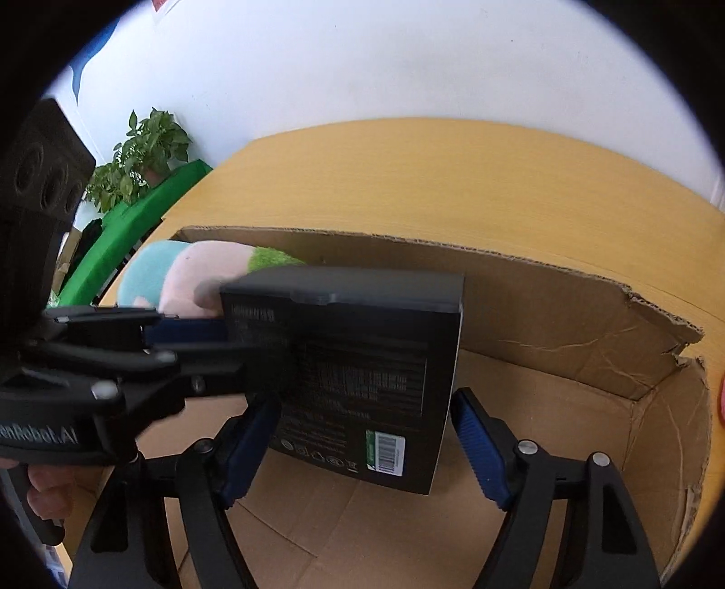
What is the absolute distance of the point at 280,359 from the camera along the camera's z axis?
98 millimetres

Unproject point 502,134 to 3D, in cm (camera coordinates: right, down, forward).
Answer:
(25.3, -32.5, 38.1)

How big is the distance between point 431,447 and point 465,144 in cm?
44.8

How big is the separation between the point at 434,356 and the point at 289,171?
0.47m

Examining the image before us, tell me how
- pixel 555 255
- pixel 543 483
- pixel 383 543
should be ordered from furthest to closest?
pixel 555 255 → pixel 383 543 → pixel 543 483

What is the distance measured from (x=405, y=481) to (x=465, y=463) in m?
0.04

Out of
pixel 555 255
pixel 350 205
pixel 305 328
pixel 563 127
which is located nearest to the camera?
pixel 305 328

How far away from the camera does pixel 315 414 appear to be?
4.63 inches

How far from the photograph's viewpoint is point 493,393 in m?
0.16

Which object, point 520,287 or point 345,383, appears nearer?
point 345,383

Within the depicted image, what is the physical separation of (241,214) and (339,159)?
18.9cm

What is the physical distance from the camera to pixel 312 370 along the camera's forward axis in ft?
0.35

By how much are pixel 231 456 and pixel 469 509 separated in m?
0.13

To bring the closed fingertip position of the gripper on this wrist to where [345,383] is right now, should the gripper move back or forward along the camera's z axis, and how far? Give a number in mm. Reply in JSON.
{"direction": "back", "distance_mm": 24}

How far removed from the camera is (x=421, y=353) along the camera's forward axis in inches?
3.57

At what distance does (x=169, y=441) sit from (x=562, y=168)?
58.6 cm

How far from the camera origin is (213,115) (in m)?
0.66

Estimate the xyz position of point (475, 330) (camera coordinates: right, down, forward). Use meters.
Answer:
(0.074, 0.012, 0.173)

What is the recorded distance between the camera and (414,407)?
0.10m

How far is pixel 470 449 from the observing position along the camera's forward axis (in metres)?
0.09

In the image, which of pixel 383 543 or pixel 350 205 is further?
pixel 350 205

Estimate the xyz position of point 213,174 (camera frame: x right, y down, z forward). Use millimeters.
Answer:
(-401, -369, 596)

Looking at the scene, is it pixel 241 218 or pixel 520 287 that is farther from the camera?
pixel 241 218

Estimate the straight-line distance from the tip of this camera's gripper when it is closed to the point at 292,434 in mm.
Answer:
46

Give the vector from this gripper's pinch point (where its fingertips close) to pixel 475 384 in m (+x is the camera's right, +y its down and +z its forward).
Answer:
(0.071, 0.010, 0.035)

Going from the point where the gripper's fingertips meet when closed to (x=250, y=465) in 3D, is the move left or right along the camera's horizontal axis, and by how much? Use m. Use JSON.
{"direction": "left", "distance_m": 0.038}

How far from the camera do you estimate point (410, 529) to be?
0.12 meters
